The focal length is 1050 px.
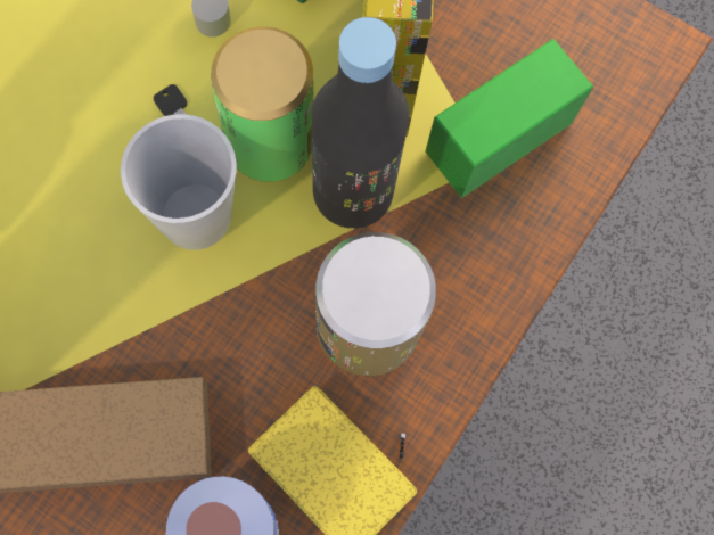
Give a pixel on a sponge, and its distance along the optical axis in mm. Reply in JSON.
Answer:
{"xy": [331, 471], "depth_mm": 698}

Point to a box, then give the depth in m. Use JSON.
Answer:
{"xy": [97, 435], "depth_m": 0.689}

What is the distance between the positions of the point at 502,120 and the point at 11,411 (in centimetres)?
38.6

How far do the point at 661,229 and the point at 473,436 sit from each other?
37.7 centimetres

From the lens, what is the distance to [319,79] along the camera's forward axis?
2.627ft

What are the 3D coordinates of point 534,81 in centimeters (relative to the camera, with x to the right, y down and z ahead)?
(12.2, -12.9, 73.3)

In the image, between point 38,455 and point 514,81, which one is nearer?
point 38,455

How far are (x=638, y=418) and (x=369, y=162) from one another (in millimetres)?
827

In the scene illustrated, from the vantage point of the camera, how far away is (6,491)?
2.290ft

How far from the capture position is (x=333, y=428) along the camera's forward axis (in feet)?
2.316

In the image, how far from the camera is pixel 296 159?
2.462 feet

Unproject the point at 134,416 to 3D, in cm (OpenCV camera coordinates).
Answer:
(-14.8, 9.9, 69.4)

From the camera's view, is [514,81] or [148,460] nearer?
[148,460]

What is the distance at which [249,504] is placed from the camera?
2.009ft

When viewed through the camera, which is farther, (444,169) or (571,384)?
(571,384)

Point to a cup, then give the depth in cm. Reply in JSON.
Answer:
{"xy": [182, 179], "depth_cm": 75.9}

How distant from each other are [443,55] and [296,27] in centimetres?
11.5

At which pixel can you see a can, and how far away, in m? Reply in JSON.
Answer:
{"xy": [265, 101], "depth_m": 0.662}

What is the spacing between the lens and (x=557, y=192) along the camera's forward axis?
783 mm

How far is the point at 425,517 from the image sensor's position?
4.284ft

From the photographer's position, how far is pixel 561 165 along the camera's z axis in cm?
78.9
